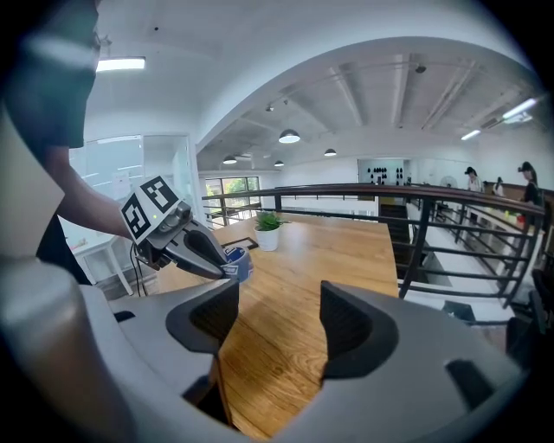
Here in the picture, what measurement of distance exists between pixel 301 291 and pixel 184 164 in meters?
3.349

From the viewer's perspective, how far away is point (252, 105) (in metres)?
1.363

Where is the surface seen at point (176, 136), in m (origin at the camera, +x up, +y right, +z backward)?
(1.654, -2.074, -1.983)

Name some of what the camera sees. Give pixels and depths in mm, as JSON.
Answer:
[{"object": "tape", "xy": [240, 260], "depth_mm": 228}]

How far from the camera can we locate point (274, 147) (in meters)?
5.643

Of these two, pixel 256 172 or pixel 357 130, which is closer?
pixel 357 130

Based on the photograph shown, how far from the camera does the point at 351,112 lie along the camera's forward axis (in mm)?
3241

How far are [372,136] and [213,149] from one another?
6229mm

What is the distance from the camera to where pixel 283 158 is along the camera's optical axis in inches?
243.81

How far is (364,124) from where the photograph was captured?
148.62 inches

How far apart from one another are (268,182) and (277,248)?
21.818 ft

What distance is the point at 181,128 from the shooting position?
1.963 m

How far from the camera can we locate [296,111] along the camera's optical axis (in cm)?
338.8

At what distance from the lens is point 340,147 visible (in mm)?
4865

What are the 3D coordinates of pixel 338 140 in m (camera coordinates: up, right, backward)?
(3.282, 2.502, -4.802)

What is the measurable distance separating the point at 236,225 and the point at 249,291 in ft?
2.223

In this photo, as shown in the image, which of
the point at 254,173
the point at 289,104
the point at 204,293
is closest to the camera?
the point at 204,293

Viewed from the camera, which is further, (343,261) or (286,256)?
(286,256)
